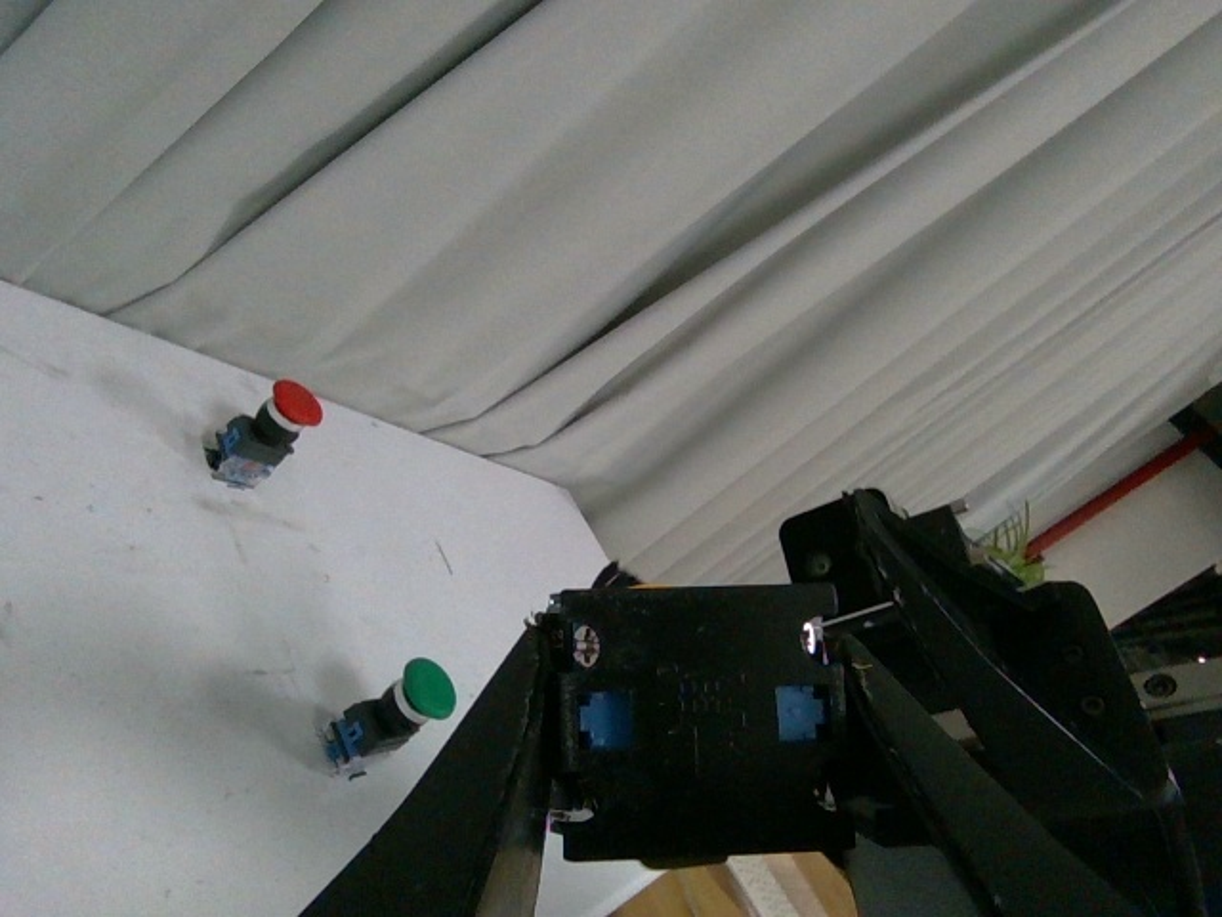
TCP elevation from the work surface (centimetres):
29.9
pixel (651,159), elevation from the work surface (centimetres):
35.3
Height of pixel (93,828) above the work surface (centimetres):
0.0
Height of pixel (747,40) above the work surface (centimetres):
45.8
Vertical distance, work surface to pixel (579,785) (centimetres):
28.6
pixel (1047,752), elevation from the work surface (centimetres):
32.7
